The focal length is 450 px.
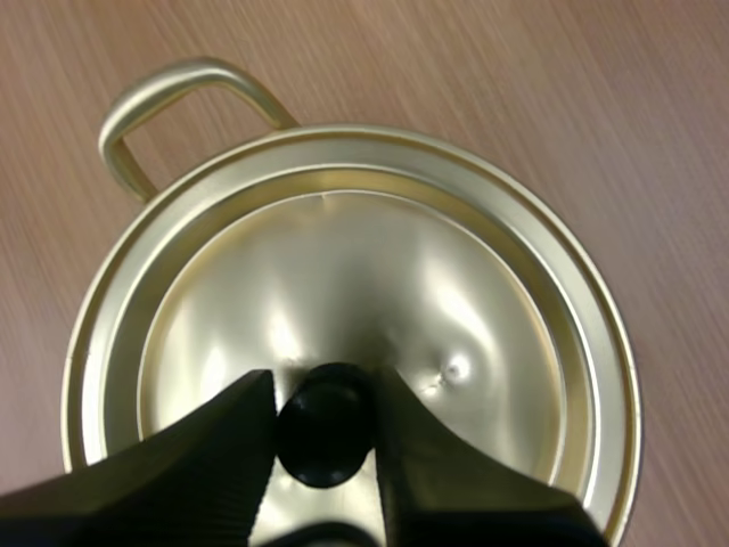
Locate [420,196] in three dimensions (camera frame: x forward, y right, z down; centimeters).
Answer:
(14.3, 1.6, -2.4)

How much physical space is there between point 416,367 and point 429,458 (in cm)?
8.0

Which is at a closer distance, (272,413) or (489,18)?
(272,413)

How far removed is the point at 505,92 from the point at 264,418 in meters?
0.172

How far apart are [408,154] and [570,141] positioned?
0.325 feet

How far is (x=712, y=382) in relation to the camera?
0.611ft

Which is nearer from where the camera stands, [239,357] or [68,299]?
[239,357]

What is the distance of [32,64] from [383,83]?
0.181 m

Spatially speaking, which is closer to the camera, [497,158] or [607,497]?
[607,497]

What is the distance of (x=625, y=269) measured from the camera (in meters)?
0.192

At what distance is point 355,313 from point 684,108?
171mm

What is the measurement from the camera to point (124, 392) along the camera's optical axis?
14.2cm

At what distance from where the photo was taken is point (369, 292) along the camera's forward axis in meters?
0.149

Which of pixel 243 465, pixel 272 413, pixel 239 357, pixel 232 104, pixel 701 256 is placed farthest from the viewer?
pixel 232 104

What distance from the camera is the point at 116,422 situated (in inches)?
5.50

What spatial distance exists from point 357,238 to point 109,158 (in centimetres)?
14.5

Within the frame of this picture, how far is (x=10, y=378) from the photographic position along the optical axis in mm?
221

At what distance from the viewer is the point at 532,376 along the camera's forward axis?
0.465ft

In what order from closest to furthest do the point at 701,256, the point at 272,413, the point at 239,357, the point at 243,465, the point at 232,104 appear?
the point at 243,465 < the point at 272,413 < the point at 239,357 < the point at 701,256 < the point at 232,104

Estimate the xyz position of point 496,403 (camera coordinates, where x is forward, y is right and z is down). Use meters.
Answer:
(0.145, 0.040, 0.043)

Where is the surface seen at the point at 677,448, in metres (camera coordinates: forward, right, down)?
(0.187, 0.130, 0.075)

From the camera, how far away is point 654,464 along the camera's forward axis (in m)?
0.187

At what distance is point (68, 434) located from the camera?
0.448ft
